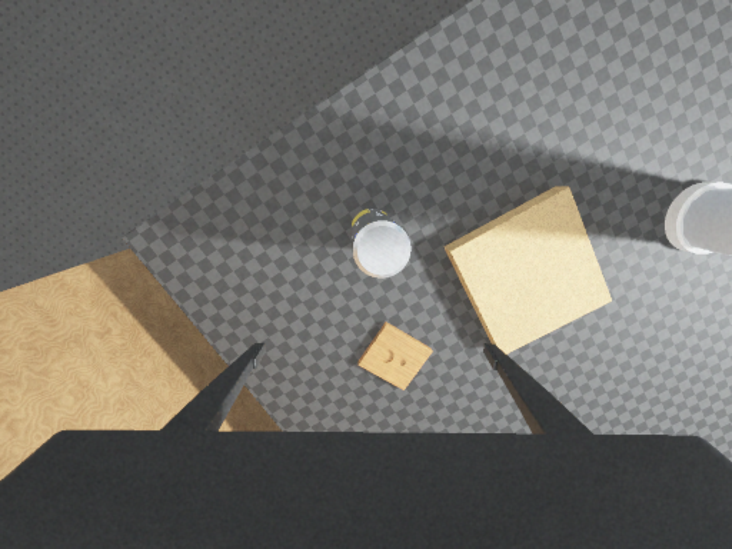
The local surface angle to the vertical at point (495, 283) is 90°.
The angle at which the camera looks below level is 75°.
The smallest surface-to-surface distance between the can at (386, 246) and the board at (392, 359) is 9.9 centimeters.
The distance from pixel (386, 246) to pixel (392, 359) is 22.0 centimeters.
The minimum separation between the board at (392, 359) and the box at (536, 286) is 7.7 centimeters.
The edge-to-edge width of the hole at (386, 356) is 2.0 centimeters.
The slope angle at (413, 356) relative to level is 1°.
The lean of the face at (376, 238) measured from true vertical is 90°.
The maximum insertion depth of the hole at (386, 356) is 0.4 centimeters.
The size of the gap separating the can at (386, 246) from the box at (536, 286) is 6.8 centimeters.
